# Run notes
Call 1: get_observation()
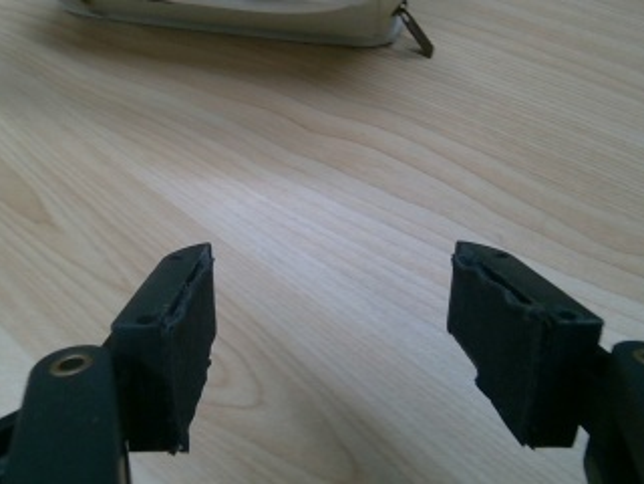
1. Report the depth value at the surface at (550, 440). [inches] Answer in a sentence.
The image puts the surface at (550, 440) at a depth of 3.0 inches.
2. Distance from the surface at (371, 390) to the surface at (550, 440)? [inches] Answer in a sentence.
The vector from the surface at (550, 440) to the surface at (371, 390) has a length of 2.9 inches.
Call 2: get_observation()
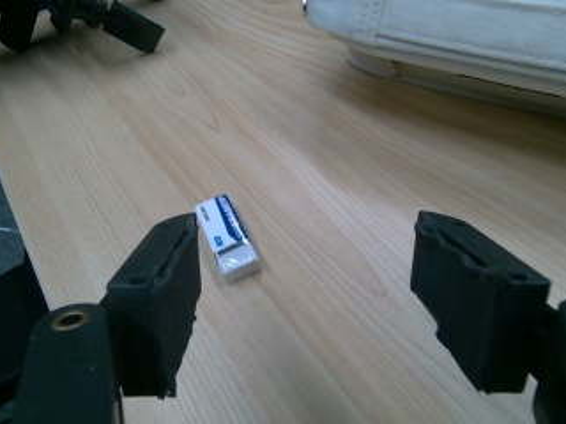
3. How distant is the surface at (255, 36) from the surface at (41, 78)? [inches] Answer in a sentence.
The straight-line distance between the surface at (41, 78) and the surface at (255, 36) is 6.8 inches.
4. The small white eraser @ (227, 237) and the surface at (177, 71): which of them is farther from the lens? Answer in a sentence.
Depth comparison of the small white eraser @ (227, 237) and the surface at (177, 71): the farther is the surface at (177, 71).
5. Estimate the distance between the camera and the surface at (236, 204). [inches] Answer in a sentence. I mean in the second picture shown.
The scene depth at the surface at (236, 204) is 7.9 inches.
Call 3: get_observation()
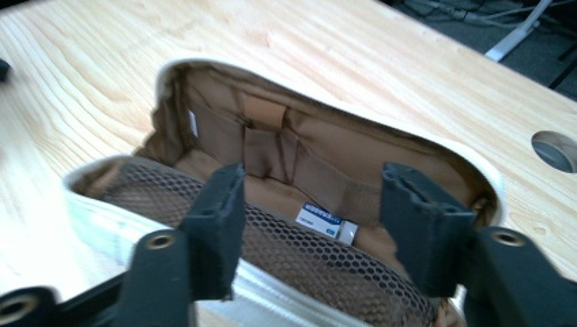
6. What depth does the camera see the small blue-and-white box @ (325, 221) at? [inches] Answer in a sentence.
From where the picture was taken, the small blue-and-white box @ (325, 221) is about 8.4 inches away.
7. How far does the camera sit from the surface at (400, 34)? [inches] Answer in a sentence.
Seen from the camera, the surface at (400, 34) lies at a depth of 14.5 inches.
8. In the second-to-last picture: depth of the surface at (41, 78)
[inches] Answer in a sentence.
The scene depth at the surface at (41, 78) is 11.7 inches.
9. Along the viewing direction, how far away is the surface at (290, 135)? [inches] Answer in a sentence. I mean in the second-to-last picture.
By my estimate, the surface at (290, 135) is 8.9 inches from the camera.
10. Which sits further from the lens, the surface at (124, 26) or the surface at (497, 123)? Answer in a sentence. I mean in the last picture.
Of the surface at (497, 123) and the surface at (124, 26), the more distant from the viewpoint is the surface at (124, 26).
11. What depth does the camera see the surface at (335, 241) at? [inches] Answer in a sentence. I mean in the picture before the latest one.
The surface at (335, 241) sits 7.1 inches from the camera.
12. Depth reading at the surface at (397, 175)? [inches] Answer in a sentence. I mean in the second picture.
Seen from the camera, the surface at (397, 175) lies at a depth of 7.9 inches.
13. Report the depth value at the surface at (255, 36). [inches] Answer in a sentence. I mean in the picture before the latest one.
The camera sees the surface at (255, 36) at a depth of 11.8 inches.
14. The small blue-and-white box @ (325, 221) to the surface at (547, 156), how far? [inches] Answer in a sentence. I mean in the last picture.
A string stretched from the small blue-and-white box @ (325, 221) to the surface at (547, 156) would measure 9.5 inches.
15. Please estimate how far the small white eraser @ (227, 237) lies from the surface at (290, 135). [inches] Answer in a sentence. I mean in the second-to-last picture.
A string stretched from the small white eraser @ (227, 237) to the surface at (290, 135) would measure 3.3 inches.
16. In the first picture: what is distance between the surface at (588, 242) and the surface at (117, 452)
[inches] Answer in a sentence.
The vector from the surface at (588, 242) to the surface at (117, 452) has a length of 7.1 inches.
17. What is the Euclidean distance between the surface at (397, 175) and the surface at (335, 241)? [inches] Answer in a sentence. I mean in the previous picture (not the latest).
The real-world distance between the surface at (397, 175) and the surface at (335, 241) is approximately 2.0 inches.
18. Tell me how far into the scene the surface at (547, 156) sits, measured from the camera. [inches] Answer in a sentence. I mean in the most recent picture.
The range from the camera to the surface at (547, 156) is 11.3 inches.
